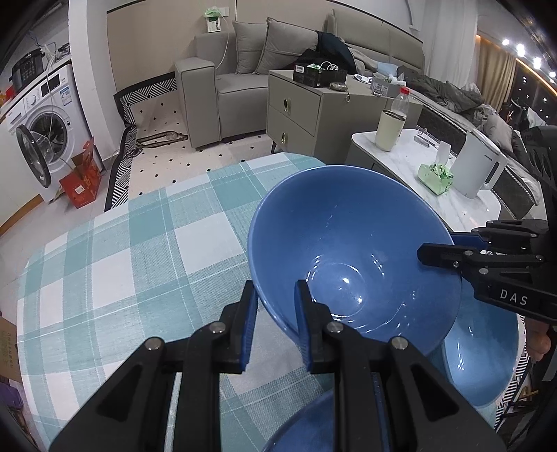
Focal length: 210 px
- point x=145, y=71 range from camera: 43 inches
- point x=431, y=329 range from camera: 4 inches
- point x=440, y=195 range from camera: 20 inches
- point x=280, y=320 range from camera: 4 inches
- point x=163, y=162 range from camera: 44 inches
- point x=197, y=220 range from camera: 11 inches
